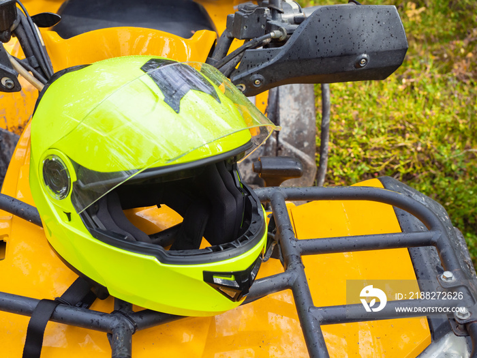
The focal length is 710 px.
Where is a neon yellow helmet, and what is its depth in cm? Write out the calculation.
Pixel: (150, 166)
Edge pixels: (85, 66), (224, 309)
Span in pixels = √((224 − 85)² + (309 − 66)²) = 280 px
Real span ≈ 30.5 cm
Distance = focal length × real span ÷ span in pixels = 710 × 30.5 ÷ 280 = 77.3 cm
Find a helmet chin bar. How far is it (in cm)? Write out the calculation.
Pixel: (189, 256)
Edge pixels: (96, 238), (264, 232)
Span in pixels = √((264 − 96)² + (238 − 232)²) = 168 px
Real span ≈ 18.2 cm
Distance = focal length × real span ÷ span in pixels = 710 × 18.2 ÷ 168 = 76.9 cm
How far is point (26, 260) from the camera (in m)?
0.878
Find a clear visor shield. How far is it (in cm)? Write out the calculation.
Pixel: (160, 127)
Edge pixels: (70, 158), (244, 97)
Span in pixels = √((244 − 70)² + (158 − 97)²) = 184 px
Real span ≈ 19.5 cm
Distance = focal length × real span ÷ span in pixels = 710 × 19.5 ÷ 184 = 75.2 cm
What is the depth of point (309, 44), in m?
0.882
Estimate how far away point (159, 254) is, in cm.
75.6
